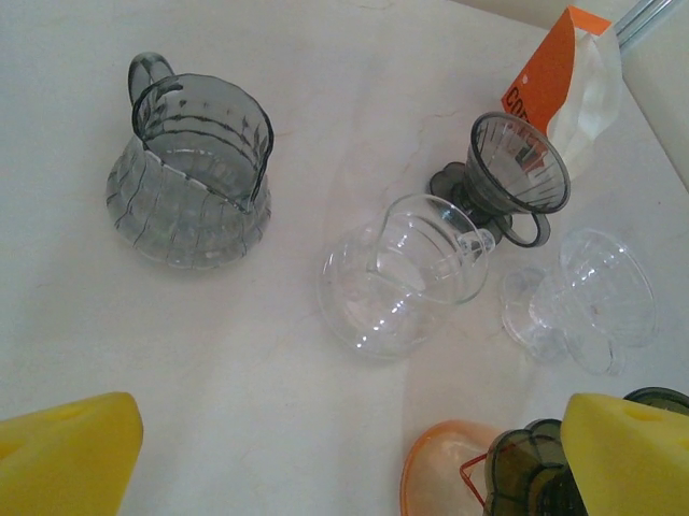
Compute the depth of pixel (241, 332) in camera coordinates. Report lengths in millimeters. Reply in plain English.
The camera is 293 millimetres from pixel (241, 332).
How far off is pixel (581, 423) from whoever took this picture in millimeters? Reply in plain English.
It's roughly 86 millimetres from the lens.
Depth check: is pixel (401, 182) in front of pixel (73, 224) from the camera's point of view? Reply YES or NO.
NO
Roughly how far is pixel (240, 452) from pixel (672, 341) in the actual scene in millimeters? Reply in plain English.
Looks like 484 millimetres.
What is the depth value of pixel (672, 341) in millimeters? Reply in plain English.
Depth: 473 millimetres.
Tell me the distance from the camera to pixel (240, 452). Report lengths in millimeters. Reply in plain English.
Looks like 261 millimetres.
What distance is pixel (196, 231) from the camera at in millimeters? Reply in plain English.
I'd estimate 262 millimetres.
Find the distance between pixel (401, 182) and pixel (581, 423). Report lengths in millimeters. Reply in plain English.
Approximately 343 millimetres.
